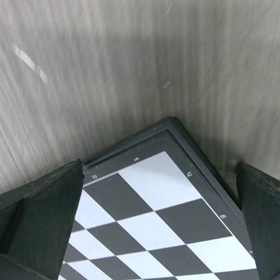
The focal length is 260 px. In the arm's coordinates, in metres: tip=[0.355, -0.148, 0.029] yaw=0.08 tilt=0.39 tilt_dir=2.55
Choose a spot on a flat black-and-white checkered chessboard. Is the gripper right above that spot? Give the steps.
Flat black-and-white checkered chessboard: pixel (161, 226)
Spot straight below the gripper: (159, 166)
Error right in the picture ~ 0.002 m
Error up in the picture ~ -0.055 m
Picture right, in the arm's axes = (cos(yaw), sin(yaw)) = (cos(0.08), sin(0.08)) = (0.997, 0.080)
Picture up, in the arm's axes = (-sin(yaw), cos(yaw)) = (-0.080, 0.997)
Move = error right * picture right + error up * picture up = 0.002 * (0.997, 0.080) + (-0.055) * (-0.080, 0.997) = (0.006, -0.055) m
New position = tip + move = (0.355, -0.148) + (0.006, -0.055) = (0.361, -0.203) m
Length of the move = sqrt(0.006**2 + (-0.055)**2) = 0.055 m
Lined up (within 0.02 m)? 0.055 >= 0.02, so no
